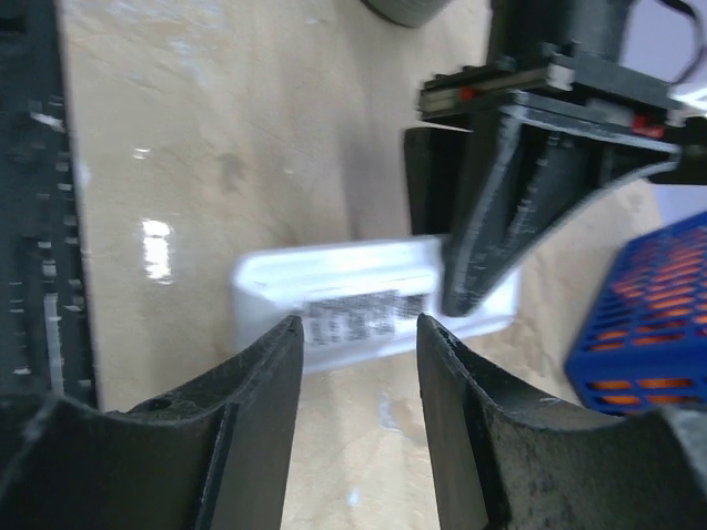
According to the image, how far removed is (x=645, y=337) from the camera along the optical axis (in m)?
0.325

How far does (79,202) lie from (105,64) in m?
0.072

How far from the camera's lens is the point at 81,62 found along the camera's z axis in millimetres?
201

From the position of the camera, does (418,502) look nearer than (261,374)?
No

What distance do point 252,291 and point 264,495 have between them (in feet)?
0.224

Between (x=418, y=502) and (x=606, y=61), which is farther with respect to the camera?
(x=418, y=502)

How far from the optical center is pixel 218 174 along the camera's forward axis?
227 millimetres

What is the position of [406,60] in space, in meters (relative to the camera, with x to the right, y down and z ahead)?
(0.042, -0.162, 0.346)

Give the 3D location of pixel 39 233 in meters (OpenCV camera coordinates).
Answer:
(-0.123, -0.012, 0.172)

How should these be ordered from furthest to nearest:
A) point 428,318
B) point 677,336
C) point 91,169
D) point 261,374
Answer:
point 677,336 → point 91,169 → point 428,318 → point 261,374

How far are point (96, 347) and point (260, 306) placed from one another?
8.2cm

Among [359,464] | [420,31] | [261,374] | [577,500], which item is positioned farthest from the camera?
[420,31]

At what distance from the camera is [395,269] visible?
0.545 feet

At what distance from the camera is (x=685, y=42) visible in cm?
60.1

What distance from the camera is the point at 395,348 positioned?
17.5 centimetres

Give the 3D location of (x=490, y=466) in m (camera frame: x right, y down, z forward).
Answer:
(0.020, 0.030, 0.064)

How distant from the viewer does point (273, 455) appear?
3.94 inches

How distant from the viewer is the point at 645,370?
1.013 feet

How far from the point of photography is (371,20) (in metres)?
0.333

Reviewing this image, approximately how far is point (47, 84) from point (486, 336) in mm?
295

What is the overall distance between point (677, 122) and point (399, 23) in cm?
23.4

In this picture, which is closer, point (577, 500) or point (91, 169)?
point (577, 500)

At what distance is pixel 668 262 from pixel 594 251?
0.245 feet
